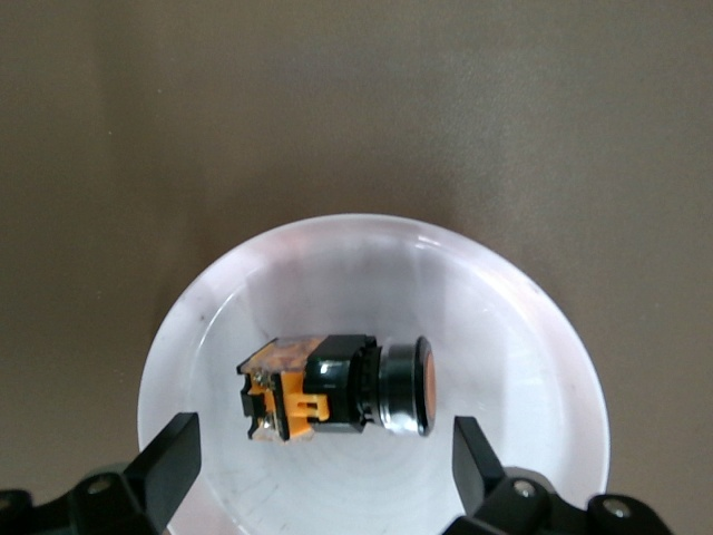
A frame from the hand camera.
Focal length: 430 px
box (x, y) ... box not visible
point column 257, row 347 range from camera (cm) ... 18.0
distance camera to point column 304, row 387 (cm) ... 14.3
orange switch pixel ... column 339, row 388
